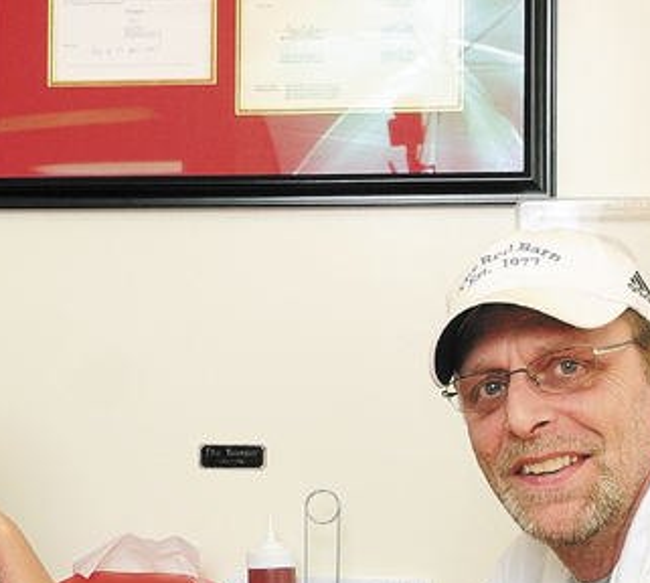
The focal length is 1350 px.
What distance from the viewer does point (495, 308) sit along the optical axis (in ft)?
4.63

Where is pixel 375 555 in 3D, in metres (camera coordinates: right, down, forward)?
(0.08, 0.41, 2.11)

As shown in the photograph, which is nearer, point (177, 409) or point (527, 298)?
point (527, 298)

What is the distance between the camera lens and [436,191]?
2.13m

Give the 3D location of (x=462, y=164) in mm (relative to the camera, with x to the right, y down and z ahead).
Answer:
(211, -195, 2133)

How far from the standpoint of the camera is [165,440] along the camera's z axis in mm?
2142

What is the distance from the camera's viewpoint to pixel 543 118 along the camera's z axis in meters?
2.12

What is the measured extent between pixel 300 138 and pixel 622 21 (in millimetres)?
520

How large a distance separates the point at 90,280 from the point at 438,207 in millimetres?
566

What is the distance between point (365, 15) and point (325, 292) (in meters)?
0.44

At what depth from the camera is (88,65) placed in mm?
2178

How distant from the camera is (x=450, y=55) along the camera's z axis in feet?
7.04

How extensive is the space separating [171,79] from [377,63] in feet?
1.08

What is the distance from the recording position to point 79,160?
2.17 metres

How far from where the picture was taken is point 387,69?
7.05 ft

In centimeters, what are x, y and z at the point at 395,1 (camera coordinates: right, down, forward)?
(11, -45, 215)

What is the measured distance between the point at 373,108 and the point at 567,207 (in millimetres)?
335

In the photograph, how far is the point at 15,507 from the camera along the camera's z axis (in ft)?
7.04

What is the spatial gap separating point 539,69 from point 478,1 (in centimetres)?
14

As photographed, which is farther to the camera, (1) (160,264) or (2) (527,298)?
(1) (160,264)
